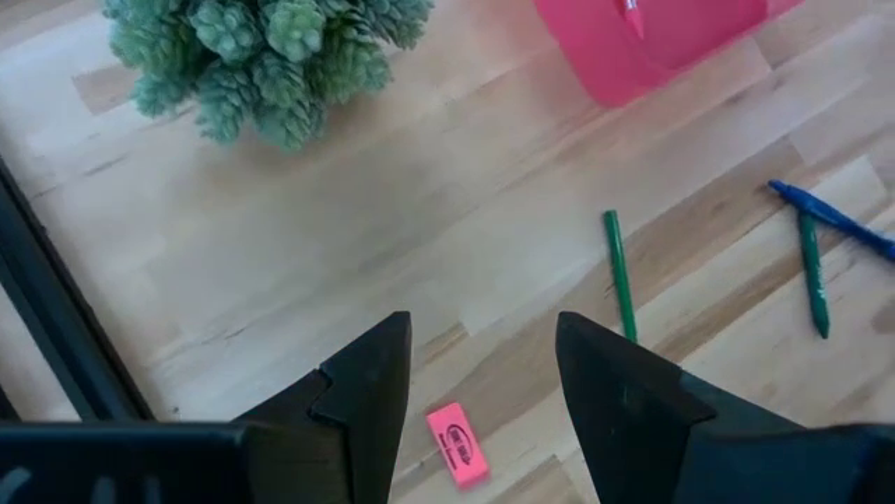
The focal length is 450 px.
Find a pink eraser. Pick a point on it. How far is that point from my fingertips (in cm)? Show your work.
Where the fingertips would meet: pixel (492, 335), depth ≈ 11.0 cm
Pink eraser: pixel (457, 444), depth ≈ 26.7 cm
Forward = object depth - fingertip depth = 26.7 - 11.0 = 15.7 cm
Right of the fingertips ≈ -0.6 cm
Down from the fingertips ≈ 9.2 cm
Straight-line distance = sqrt(forward^2 + right^2 + down^2) = sqrt(15.7^2 + (-0.6)^2 + 9.2^2) = 18.2 cm
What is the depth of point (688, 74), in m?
0.32
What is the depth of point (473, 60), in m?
0.30
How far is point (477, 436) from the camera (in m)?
0.27
